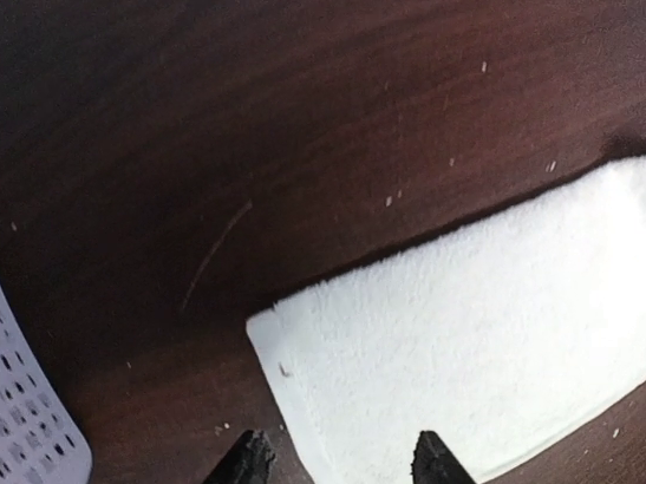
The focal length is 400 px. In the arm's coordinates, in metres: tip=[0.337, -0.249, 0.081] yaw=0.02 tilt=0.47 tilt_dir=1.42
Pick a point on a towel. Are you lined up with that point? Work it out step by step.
Towel: pixel (496, 334)
Going straight down, the gripper lands at: (325, 376)
Gap right in the picture ≈ 0.078 m
Gap up in the picture ≈ 0.015 m
Picture right, in the arm's axes = (cos(yaw), sin(yaw)) = (cos(0.02), sin(0.02)) = (1.000, 0.020)
Picture up, in the arm's axes = (-sin(yaw), cos(yaw)) = (-0.020, 1.000)
Move = gap right × picture right + gap up × picture up = 0.078 × (1.000, 0.020) + 0.015 × (-0.020, 1.000) = (0.078, 0.017) m
Goal = tip + move = (0.337, -0.249) + (0.078, 0.017) = (0.415, -0.232) m
Length of the move = √(0.078² + 0.017²) = 0.080 m
Lined up (within 0.02 m)? 0.080 ≥ 0.02, so no
